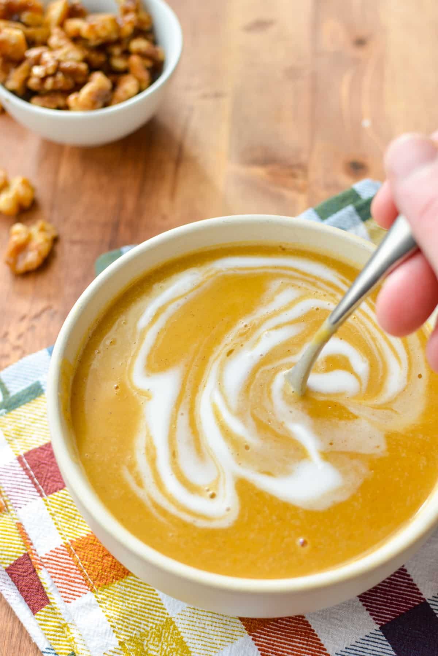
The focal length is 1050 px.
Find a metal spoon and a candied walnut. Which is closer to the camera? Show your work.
Metal spoon: pixel (355, 296), depth ≈ 31.4 cm
Candied walnut: pixel (29, 246), depth ≈ 44.6 cm
Compare the depths: 31.4 < 44.6
Closer to the camera: metal spoon
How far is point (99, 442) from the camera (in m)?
0.348
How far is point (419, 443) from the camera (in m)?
0.350
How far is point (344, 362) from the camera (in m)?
0.367
